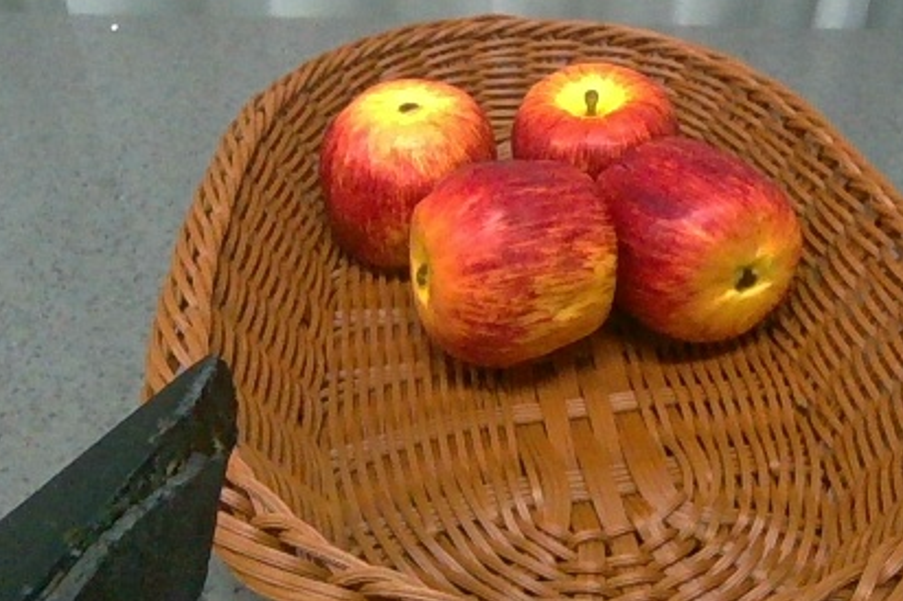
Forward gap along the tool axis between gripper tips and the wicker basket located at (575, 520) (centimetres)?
The wicker basket located at (575, 520) is 9.0 centimetres ahead.
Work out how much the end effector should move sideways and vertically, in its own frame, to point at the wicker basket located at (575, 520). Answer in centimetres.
Aligning the claw with the wicker basket located at (575, 520) in the tool frame takes 1.1 centimetres to the right and 13.9 centimetres down.
